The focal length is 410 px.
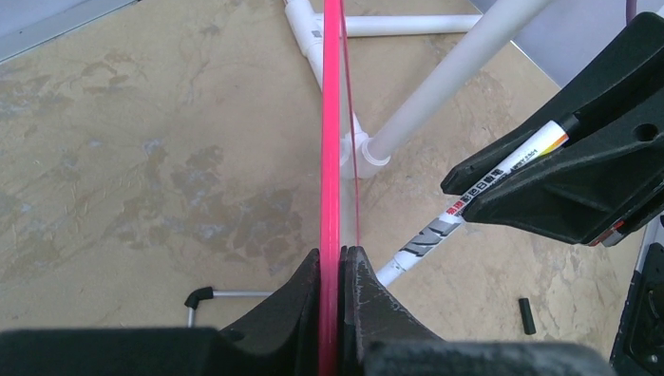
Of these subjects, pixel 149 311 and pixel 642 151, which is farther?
pixel 149 311

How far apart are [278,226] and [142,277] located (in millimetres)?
128

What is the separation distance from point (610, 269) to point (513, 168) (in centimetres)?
51.1

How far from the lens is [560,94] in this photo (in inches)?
7.08

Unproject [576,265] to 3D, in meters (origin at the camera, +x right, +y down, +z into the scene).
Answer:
(0.332, 0.105, 0.528)

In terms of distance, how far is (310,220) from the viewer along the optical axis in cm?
42.9

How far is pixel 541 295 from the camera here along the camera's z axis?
1.606ft

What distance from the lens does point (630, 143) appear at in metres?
0.156

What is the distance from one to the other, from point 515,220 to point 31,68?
1.448 ft

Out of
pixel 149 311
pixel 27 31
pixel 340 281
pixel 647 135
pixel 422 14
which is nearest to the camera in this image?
pixel 340 281

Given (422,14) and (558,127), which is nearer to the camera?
(558,127)

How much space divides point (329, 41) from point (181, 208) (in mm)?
283

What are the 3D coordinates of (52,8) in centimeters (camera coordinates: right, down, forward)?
(-28.5, -18.4, 43.5)

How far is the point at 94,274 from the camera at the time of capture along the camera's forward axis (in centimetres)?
34.9

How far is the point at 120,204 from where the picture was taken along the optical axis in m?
0.376

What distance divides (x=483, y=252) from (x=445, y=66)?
268 mm

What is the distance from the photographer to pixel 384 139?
0.396 metres

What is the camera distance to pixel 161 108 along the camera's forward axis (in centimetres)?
42.3

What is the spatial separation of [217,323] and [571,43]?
0.698 meters

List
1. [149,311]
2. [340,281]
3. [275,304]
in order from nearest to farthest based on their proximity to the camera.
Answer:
[275,304] → [340,281] → [149,311]

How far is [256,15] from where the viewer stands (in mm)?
508

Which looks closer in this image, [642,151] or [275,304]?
[275,304]

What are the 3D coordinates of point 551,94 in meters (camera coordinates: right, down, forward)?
(0.368, -0.157, 0.654)
